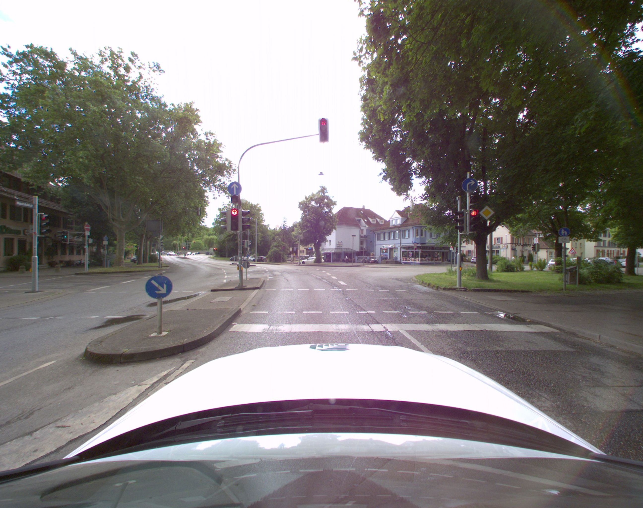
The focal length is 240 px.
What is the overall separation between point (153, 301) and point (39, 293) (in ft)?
20.6

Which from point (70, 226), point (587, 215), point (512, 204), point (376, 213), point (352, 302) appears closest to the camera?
point (352, 302)

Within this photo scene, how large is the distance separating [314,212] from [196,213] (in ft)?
52.6

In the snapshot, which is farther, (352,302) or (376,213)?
(376,213)

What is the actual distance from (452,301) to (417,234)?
147 feet

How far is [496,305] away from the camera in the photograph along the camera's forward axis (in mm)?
7245

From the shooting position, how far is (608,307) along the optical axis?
7.21 metres

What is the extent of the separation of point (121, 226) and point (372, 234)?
4975 cm

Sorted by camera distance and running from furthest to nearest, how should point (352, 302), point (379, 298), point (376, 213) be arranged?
1. point (376, 213)
2. point (379, 298)
3. point (352, 302)

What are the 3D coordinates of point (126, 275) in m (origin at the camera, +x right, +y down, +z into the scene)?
(-16.19, 1.80, 19.54)

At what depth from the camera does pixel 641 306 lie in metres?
7.53

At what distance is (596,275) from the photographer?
14152mm

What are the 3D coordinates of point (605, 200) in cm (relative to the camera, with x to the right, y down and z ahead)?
(2042, -376, 1757)

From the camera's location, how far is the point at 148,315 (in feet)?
21.1

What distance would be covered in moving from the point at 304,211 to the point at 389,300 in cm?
2894

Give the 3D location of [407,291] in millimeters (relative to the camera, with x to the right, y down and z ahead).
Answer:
(3465, 1625, 10246)

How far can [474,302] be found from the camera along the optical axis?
7.80 metres

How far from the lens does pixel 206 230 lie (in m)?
53.4

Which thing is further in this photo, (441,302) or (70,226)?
(70,226)

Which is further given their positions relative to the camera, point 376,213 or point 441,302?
point 376,213

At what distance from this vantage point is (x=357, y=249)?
58391mm

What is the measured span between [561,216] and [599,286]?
14.6 metres

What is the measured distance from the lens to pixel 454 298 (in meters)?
8.49
